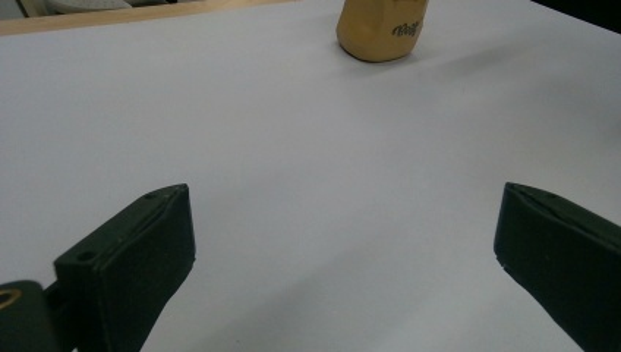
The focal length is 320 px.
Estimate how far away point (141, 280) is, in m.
0.07
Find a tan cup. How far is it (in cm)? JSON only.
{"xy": [380, 24], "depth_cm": 28.7}
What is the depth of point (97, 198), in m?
0.17
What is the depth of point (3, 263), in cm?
14.3
